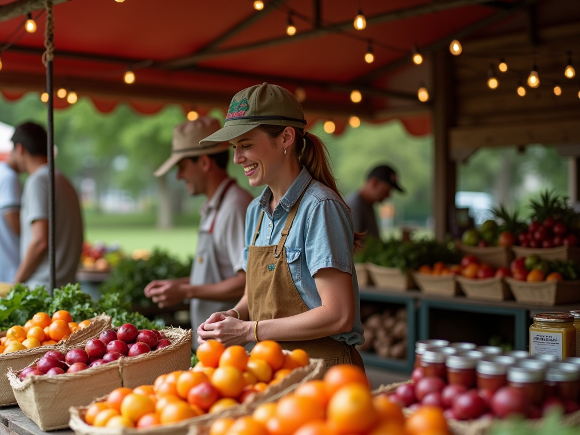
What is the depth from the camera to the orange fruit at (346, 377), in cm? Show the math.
Edge pixels: (325, 383), (365, 373)
True size across the view ~ 8.8 cm
Size in the image = sqrt((365 - 325)**2 + (383 - 373)**2) = 41 px
Focal length ~ 670 px
Distance from the camera = focal length * true size / size in the image = 670 * 8.8 / 41 = 143.8 cm
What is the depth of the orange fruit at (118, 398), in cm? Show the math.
Edge pixels: (125, 387), (111, 407)
True size across the view ~ 6.6 cm
Size in the image = sqrt((125 - 111)**2 + (407 - 387)**2) = 24 px
Distance from the camera = focal length * true size / size in the image = 670 * 6.6 / 24 = 184.2 cm
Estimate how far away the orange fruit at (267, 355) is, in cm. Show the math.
Edge pixels: (253, 346), (283, 362)
True size across the view ~ 9.3 cm
Size in the image = sqrt((283 - 253)**2 + (362 - 346)**2) = 34 px
Distance from the camera = focal length * true size / size in the image = 670 * 9.3 / 34 = 183.3 cm
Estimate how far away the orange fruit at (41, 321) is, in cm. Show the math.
Edge pixels: (30, 320), (51, 320)
True size across the view ~ 8.2 cm
Size in the image = 51 - 30 = 21 px
Distance from the camera = focal length * true size / size in the image = 670 * 8.2 / 21 = 261.6 cm
